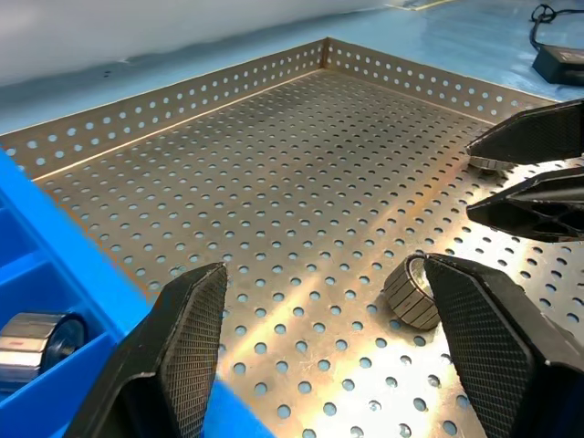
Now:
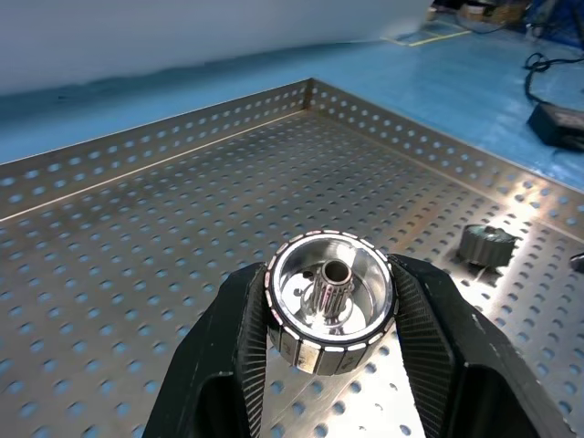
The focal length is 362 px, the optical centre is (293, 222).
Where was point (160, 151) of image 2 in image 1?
[203, 104]
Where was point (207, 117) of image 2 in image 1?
[240, 73]
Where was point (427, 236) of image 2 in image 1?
[441, 155]
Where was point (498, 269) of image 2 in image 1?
[504, 174]
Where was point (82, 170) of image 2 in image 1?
[143, 118]
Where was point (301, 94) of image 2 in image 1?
[318, 53]
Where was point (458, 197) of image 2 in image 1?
[467, 126]
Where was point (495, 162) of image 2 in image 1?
[499, 92]
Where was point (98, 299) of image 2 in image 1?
[175, 207]
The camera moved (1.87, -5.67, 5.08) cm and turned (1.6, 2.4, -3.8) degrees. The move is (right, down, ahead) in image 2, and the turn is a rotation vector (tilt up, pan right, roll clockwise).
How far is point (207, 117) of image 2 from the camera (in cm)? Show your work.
In image 1: (240, 73)
Lens distortion: small
With the camera's turn undone = (240, 73) rotated by (-1.6, -2.4, 3.8) degrees = (235, 80)
Parallax in y = 80 - 117 = -37 px
Pixels from centre = 80 - 222 = -142 px
Depth = (focal length · move down - pixels from centre · move ahead) / parallax = (362 · (-5.67) - (-142) · 5.08) / (-37) = (-2052.54 - (-721.36)) / (-37) = -1331.18 / (-37) = 36.0 cm
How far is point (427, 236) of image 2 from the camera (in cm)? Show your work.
In image 1: (441, 155)
Lens distortion: small
With the camera's turn undone = (441, 155) rotated by (-1.6, -2.4, 3.8) degrees = (427, 176)
Parallax in y = 176 - 236 = -60 px
Pixels from centre = 176 - 222 = -46 px
Depth = (focal length · move down - pixels from centre · move ahead) / parallax = (362 · (-5.67) - (-46) · 5.08) / (-60) = (-2052.54 - (-233.68)) / (-60) = -1818.86 / (-60) = 30.3 cm
